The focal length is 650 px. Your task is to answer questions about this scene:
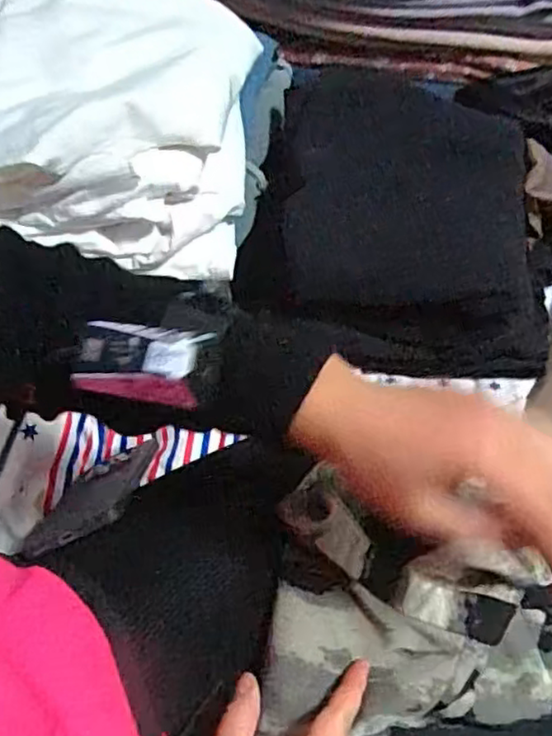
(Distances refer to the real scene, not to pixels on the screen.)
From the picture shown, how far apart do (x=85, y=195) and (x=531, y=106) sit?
50.6 cm

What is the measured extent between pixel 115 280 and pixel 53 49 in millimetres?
268

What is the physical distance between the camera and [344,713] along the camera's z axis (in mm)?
356

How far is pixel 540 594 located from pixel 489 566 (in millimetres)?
108

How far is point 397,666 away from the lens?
39.0cm

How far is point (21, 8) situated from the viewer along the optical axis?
1.795 feet

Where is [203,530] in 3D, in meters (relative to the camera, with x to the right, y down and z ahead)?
(-0.049, 0.109, 0.433)

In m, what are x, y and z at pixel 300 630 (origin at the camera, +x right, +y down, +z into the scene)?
(0.014, 0.156, 0.386)

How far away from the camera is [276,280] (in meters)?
0.579

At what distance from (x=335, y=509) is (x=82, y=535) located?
7.10 inches

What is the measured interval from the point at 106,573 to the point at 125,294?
0.622 feet

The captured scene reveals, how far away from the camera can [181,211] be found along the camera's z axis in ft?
1.688

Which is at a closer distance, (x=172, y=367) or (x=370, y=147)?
(x=172, y=367)

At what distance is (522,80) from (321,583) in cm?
61.0

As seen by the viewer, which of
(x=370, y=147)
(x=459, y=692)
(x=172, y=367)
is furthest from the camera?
(x=370, y=147)

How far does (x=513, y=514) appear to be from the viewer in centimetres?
28.6

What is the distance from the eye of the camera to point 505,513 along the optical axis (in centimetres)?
28.6

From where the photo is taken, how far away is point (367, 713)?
0.364 meters

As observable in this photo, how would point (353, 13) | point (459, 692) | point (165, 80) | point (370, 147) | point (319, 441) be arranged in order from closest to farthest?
point (319, 441) → point (459, 692) → point (165, 80) → point (370, 147) → point (353, 13)

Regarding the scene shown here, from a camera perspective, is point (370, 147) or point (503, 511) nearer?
point (503, 511)

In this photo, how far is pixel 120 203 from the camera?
1.599 feet

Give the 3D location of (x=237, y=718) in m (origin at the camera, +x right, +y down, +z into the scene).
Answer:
(-0.022, 0.190, 0.350)
